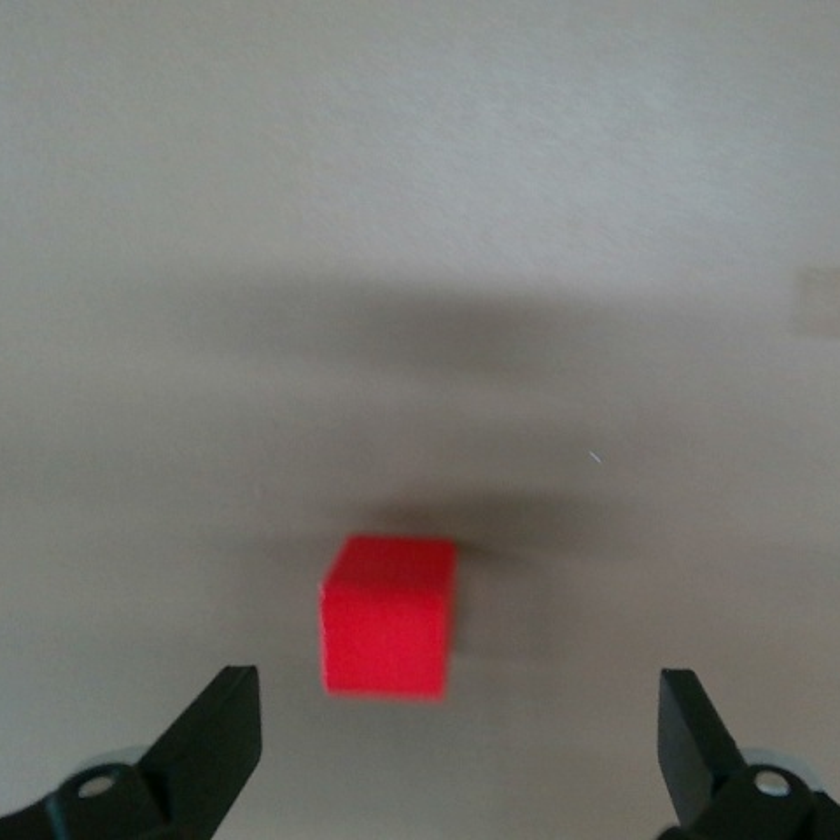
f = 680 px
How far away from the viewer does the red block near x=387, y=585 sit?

about 0.271 meters

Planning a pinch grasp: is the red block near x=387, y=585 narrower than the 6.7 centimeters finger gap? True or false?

true

